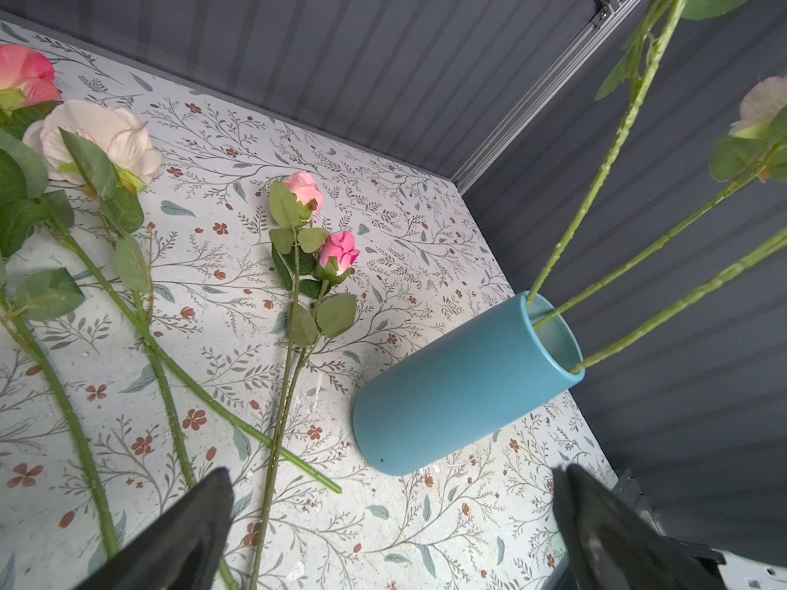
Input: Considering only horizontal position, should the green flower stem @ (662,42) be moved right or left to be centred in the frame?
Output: Left
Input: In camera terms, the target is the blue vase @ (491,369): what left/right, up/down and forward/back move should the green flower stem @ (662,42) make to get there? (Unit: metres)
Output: 0.063 meters left; 0.167 meters down; 0.074 meters forward
